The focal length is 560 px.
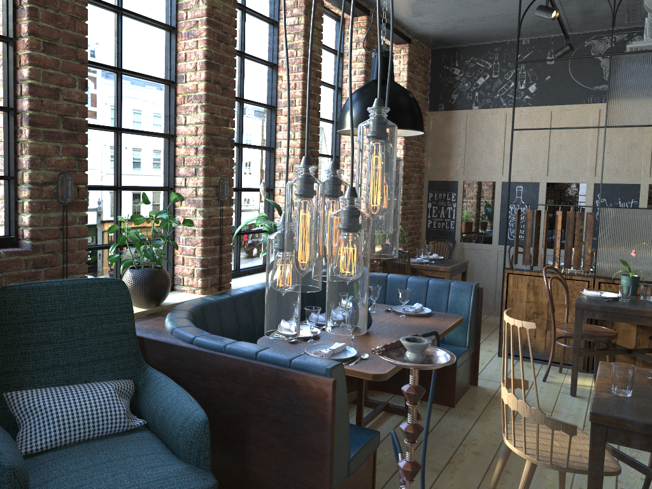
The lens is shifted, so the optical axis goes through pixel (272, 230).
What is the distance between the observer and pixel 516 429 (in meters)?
2.58

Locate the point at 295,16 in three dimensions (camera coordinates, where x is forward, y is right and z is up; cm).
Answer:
(453, 18, 172)

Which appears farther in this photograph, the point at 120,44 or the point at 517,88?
the point at 517,88

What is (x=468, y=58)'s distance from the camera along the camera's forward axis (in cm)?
692

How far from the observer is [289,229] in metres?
1.11

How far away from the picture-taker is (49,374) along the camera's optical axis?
2.34 meters

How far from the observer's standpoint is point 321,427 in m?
2.21

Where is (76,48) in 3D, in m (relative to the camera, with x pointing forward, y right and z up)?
(2.70, -0.94, 0.87)

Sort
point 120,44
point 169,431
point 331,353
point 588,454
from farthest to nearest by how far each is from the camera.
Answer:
point 120,44 > point 331,353 > point 588,454 > point 169,431

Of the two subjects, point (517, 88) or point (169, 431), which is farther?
point (517, 88)

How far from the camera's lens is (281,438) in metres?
2.31

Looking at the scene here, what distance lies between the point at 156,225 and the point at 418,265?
3358 millimetres

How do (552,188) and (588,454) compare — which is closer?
(588,454)

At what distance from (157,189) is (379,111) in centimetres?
264

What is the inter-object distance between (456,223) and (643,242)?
2597 millimetres

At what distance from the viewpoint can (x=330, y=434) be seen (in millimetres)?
2188

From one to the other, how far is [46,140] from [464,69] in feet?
18.9

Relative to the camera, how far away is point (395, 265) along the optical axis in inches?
231

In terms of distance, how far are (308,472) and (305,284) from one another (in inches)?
56.7

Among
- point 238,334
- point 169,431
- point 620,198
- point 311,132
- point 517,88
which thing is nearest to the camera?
point 169,431

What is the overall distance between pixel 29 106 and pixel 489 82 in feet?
19.1

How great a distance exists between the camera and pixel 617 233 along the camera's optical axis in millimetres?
4676

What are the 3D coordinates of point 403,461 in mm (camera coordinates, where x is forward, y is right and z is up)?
(1227, 287, -506)
